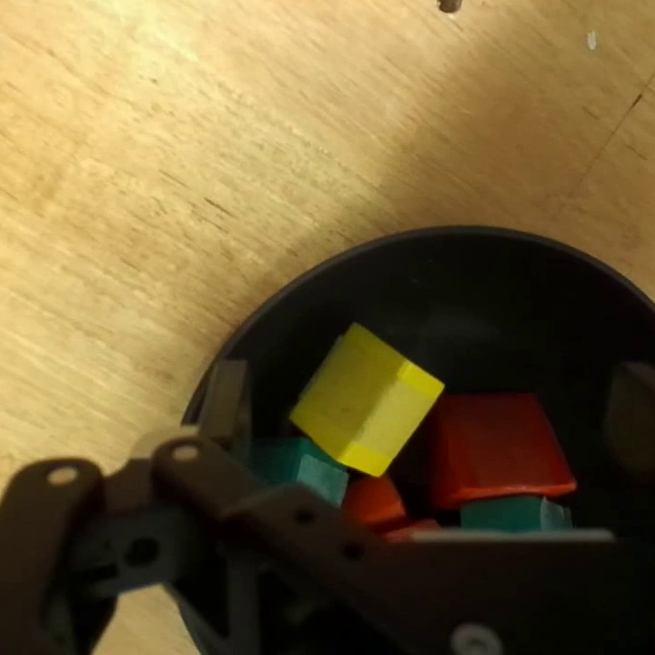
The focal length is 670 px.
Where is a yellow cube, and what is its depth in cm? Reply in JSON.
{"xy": [371, 394], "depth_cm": 21.8}
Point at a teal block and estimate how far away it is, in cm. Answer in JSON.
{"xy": [513, 512], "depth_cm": 22.9}
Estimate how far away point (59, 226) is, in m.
0.237
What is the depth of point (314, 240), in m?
0.248
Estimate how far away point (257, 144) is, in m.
0.240
